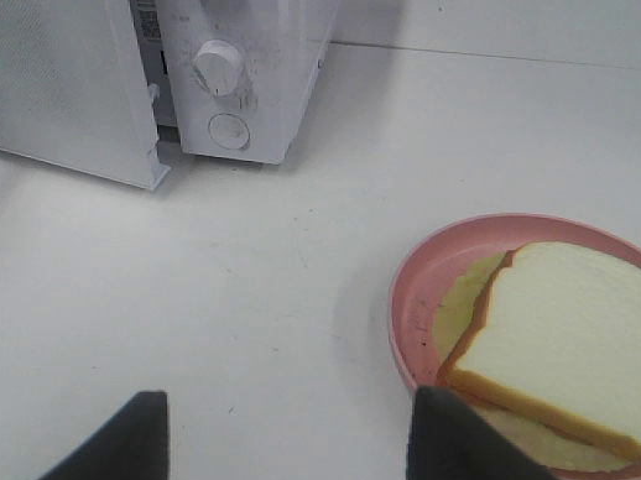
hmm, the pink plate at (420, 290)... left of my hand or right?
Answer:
right
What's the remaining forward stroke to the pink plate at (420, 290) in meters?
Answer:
0.312m
